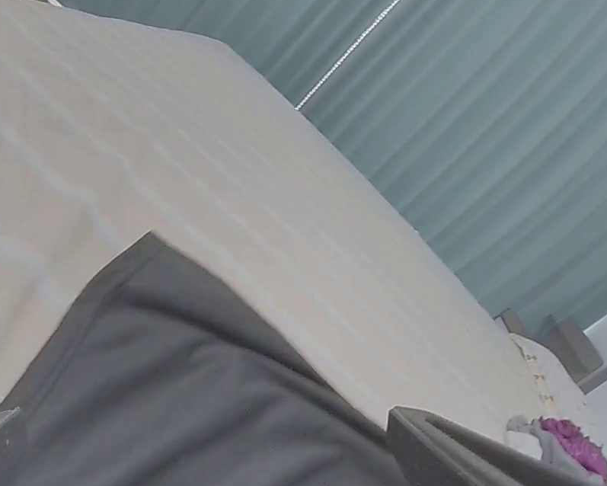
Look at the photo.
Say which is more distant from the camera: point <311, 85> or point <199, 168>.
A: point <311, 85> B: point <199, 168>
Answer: A
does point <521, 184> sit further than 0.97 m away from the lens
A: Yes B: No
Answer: A
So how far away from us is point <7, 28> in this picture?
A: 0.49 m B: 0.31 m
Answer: B
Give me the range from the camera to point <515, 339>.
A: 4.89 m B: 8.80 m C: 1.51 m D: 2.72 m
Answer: C
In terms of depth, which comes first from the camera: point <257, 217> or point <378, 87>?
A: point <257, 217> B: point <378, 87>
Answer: A
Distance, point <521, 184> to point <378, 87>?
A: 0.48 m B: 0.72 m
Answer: B
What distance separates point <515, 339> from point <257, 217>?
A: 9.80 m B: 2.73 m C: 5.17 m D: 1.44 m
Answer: D
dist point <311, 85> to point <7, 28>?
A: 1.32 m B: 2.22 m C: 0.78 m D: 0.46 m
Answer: A
